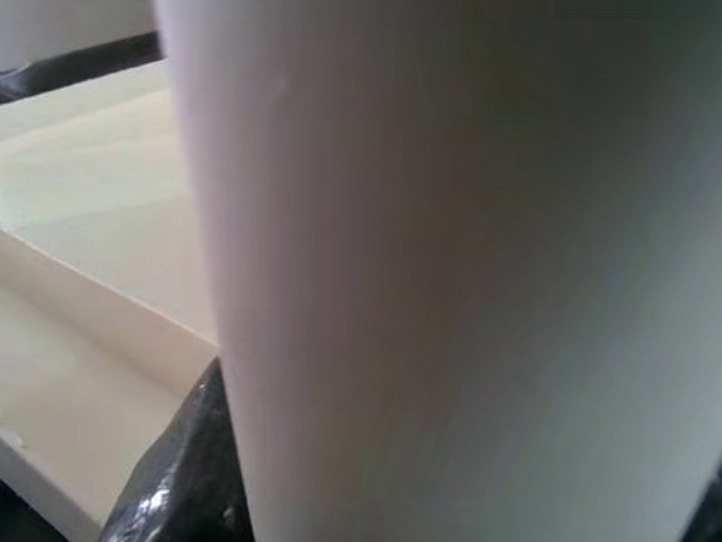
* **depth of the leg at pixel (x=482, y=222):** 4.9 cm
* **est. distance the leg at pixel (x=482, y=222) to the spot at pixel (x=379, y=111):** 1.2 cm
* **line length the spot at pixel (x=368, y=322) to the spot at pixel (x=335, y=117):** 1.8 cm
* **the spot at pixel (x=671, y=87) depth from viewpoint:** 4.4 cm
* **true distance the spot at pixel (x=264, y=212) to the spot at pixel (x=147, y=524):** 3.2 cm
* **the spot at pixel (x=147, y=524) depth estimate:** 5.8 cm
* **the spot at pixel (x=258, y=116) depth estimate:** 5.2 cm
